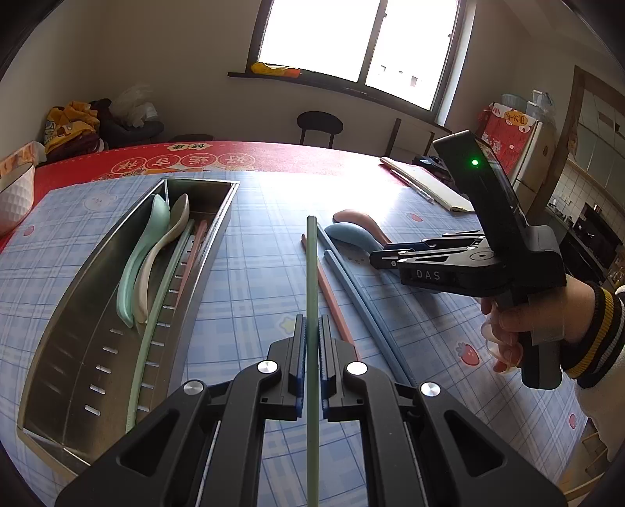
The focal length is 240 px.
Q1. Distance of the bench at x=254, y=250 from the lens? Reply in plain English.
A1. It's about 0.226 metres away.

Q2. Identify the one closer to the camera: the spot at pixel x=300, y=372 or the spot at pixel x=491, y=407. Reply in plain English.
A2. I'd say the spot at pixel x=300, y=372.

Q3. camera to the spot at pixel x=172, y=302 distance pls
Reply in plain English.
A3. 0.158 metres from the camera.

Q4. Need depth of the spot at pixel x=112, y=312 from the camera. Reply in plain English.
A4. The camera is 0.134 metres from the spot at pixel x=112, y=312.

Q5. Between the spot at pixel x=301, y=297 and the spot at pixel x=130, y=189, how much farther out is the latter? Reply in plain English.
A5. The spot at pixel x=130, y=189 is farther by 0.075 metres.

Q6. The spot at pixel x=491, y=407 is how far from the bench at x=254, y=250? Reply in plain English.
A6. Estimated: 0.265 metres.

